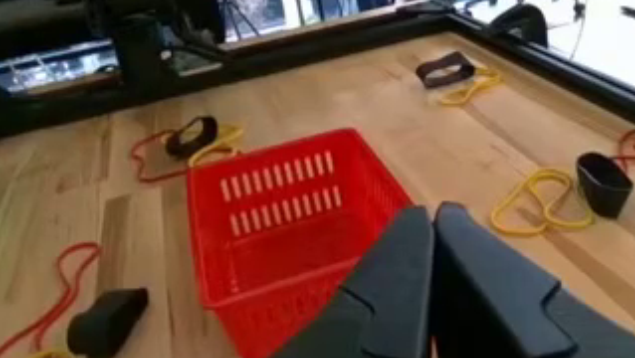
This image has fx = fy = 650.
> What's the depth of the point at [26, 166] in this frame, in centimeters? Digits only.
63.7
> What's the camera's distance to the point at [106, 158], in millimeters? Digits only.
617
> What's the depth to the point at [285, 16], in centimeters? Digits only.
342.0
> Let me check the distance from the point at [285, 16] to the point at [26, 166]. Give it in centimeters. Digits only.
291.2
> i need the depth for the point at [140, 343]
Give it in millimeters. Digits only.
371
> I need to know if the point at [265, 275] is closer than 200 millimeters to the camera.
no
